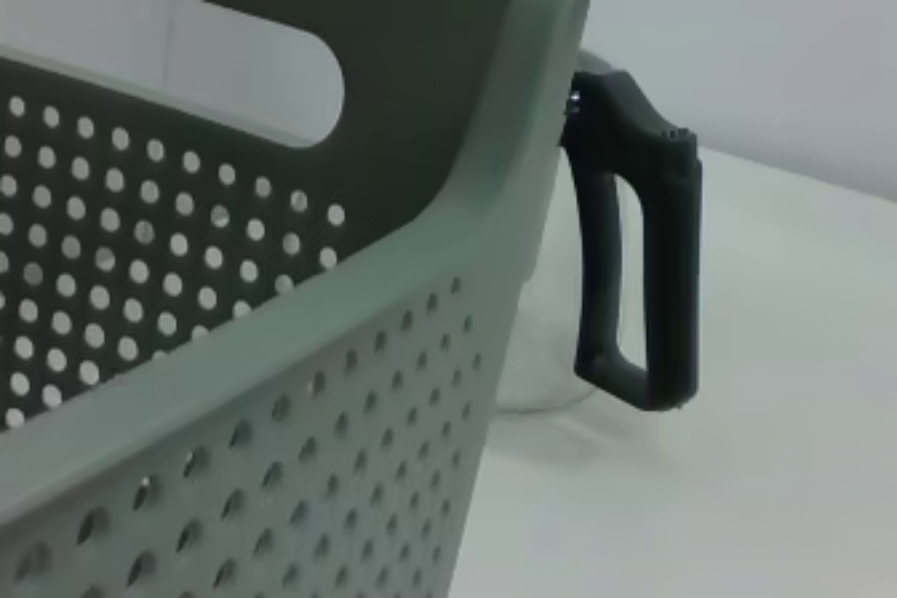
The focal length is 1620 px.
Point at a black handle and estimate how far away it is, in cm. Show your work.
Pixel: (618, 137)
Opposite edges: (632, 78), (632, 404)
Apparent size = 404 - 78 = 326 px
Physical size ≈ 10.5 cm
Distance from the camera = focal length * physical size / apparent size = 1620 * 10.5 / 326 = 52.2 cm
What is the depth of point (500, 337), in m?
0.303
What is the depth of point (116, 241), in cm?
39.3
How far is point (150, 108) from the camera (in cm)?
38.4
